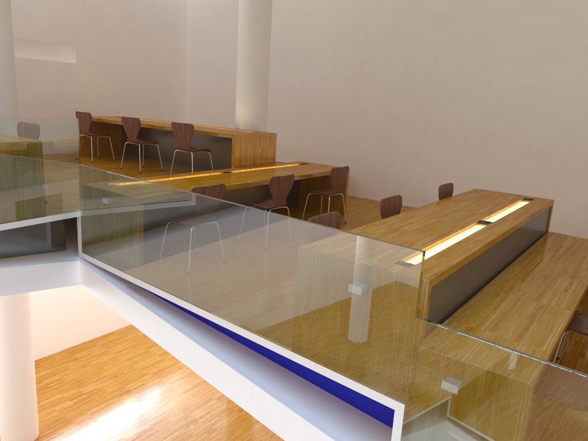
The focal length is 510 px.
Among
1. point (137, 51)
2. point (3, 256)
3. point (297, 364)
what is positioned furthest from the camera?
point (137, 51)

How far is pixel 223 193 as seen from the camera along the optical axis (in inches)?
167

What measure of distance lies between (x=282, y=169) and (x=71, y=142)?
8.09ft

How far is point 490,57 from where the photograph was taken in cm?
641

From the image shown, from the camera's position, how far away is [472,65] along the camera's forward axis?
655 cm

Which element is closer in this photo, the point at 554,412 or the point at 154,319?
the point at 554,412

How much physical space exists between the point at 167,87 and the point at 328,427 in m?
7.88

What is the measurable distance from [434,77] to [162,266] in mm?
4840

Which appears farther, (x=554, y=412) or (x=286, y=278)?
(x=286, y=278)

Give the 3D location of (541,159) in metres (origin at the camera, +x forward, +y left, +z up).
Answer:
(6.24, -3.03, 0.75)

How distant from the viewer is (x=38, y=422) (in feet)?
22.1

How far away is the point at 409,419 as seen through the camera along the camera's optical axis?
2.45m

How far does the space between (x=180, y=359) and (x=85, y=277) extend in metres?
1.36

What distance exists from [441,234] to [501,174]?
3.71 metres

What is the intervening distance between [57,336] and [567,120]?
8195mm

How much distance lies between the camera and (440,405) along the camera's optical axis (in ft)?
7.65

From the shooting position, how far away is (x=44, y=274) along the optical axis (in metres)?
4.14

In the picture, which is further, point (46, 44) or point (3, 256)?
point (46, 44)

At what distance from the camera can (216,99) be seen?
9285mm

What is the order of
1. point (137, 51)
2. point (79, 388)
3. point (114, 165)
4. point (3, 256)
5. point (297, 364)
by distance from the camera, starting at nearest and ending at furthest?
point (297, 364) → point (3, 256) → point (114, 165) → point (79, 388) → point (137, 51)

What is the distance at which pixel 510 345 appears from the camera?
249 centimetres

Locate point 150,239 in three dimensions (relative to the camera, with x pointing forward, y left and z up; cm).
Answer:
(371, 105, -14)

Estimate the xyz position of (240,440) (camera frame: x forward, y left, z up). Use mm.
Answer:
(6380, 673, -2759)
